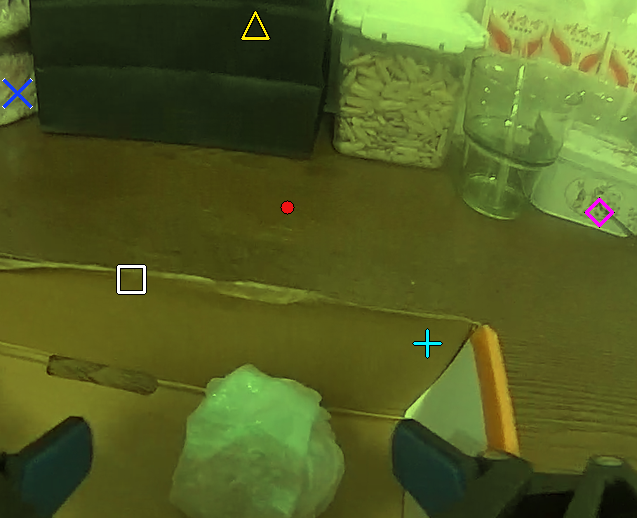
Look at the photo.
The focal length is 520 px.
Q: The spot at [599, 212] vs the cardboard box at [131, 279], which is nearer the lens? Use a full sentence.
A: In the depth comparison of the spot at [599, 212] and the cardboard box at [131, 279], the closer one is the cardboard box at [131, 279].
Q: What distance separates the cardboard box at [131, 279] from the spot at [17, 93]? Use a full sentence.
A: As the crow flies, the cardboard box at [131, 279] to the spot at [17, 93] is 35.8 centimetres.
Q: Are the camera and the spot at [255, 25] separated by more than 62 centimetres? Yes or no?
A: No.
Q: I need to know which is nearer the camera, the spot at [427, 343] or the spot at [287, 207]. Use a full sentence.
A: Of the spot at [427, 343] and the spot at [287, 207], the camera is closer to the spot at [427, 343].
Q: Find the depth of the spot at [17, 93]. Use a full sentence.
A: Along the camera's viewing axis, the spot at [17, 93] is 42.6 centimetres out.
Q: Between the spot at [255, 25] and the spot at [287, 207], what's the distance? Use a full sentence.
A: The direct distance between the spot at [255, 25] and the spot at [287, 207] works out to 13.9 centimetres.
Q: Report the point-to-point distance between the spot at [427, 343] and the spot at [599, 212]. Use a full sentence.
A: Between the spot at [427, 343] and the spot at [599, 212], the distance is 28.4 centimetres.
